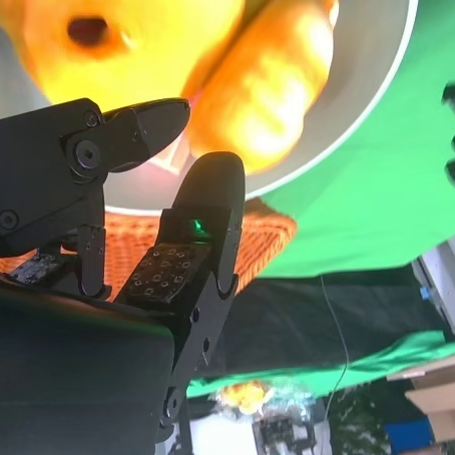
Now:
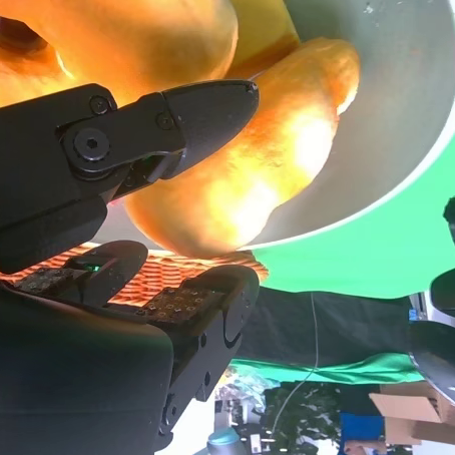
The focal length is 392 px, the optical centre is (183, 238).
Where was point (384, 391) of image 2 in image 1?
[418, 386]
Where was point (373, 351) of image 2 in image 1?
[397, 335]
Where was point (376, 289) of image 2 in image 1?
[385, 256]
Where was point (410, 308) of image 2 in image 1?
[419, 286]
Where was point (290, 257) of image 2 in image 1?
[302, 237]
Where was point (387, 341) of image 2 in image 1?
[407, 322]
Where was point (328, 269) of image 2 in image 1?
[338, 243]
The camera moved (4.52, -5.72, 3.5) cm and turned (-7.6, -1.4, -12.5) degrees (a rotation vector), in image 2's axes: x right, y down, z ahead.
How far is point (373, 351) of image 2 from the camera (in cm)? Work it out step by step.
Match in image 1: (397, 335)
Lens distortion: small
Without the rotation = (397, 335) rotated by (7.6, 1.4, 12.5) degrees = (382, 326)
Disparity in y = 326 − 351 = -25 px
Pixels from centre = 326 − 238 = 88 px
Depth = (focal length × move down − pixels from centre × move ahead) / disparity = (392 × (-5.72) − 88 × 3.5) / (-25) = (-2242.24 − 308) / (-25) = -2550.24 / (-25) = 102.0 cm
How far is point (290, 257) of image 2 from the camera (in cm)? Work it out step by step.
Match in image 1: (302, 237)
Lens distortion: small
Without the rotation = (302, 237) rotated by (7.6, 1.4, 12.5) degrees = (316, 212)
Disparity in y = 212 − 257 = -45 px
Pixels from centre = 212 − 238 = -26 px
Depth = (focal length × move down − pixels from centre × move ahead) / disparity = (392 × (-5.72) − (-26) × 3.5) / (-45) = (-2242.24 − (-91)) / (-45) = -2151.24 / (-45) = 47.8 cm
